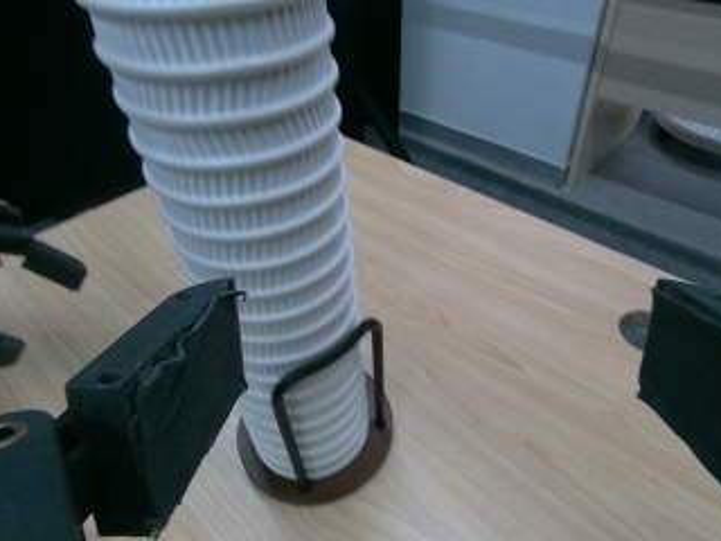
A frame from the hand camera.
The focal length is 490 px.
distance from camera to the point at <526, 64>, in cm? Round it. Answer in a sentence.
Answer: Looking through the camera, the point at <526, 64> is about 147 cm away.
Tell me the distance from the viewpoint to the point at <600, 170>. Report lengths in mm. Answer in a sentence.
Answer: Measured from the camera, the point at <600, 170> is 1697 mm away.
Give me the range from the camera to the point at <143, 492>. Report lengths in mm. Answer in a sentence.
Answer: Seen from the camera, the point at <143, 492> lies at a depth of 63 mm.
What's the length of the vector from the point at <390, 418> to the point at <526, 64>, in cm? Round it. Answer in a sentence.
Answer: distance from the point at <390, 418> to the point at <526, 64> is roughly 143 cm
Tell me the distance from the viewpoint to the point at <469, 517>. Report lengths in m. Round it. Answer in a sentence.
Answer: The distance from the camera to the point at <469, 517> is 0.30 m.
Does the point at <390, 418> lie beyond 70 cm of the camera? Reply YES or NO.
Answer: NO.
